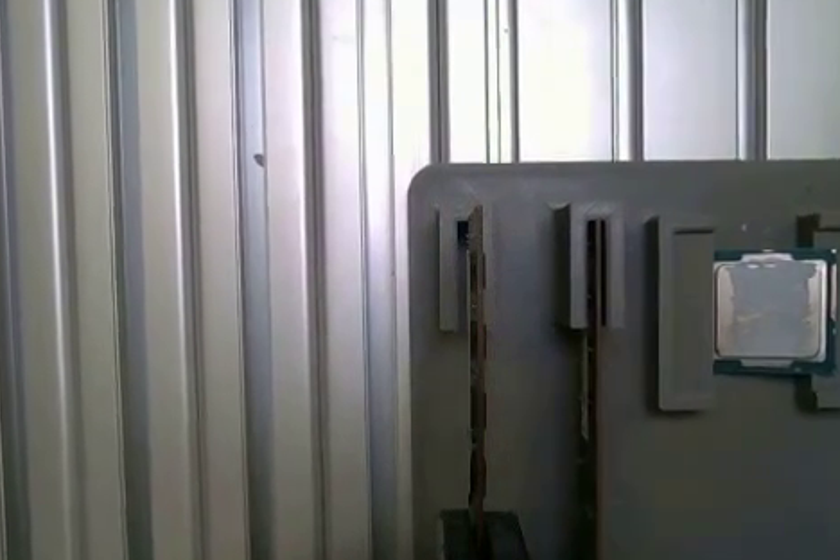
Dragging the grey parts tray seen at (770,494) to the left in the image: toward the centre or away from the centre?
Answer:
Toward the centre.
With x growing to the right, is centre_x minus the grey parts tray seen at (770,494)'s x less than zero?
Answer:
Yes.
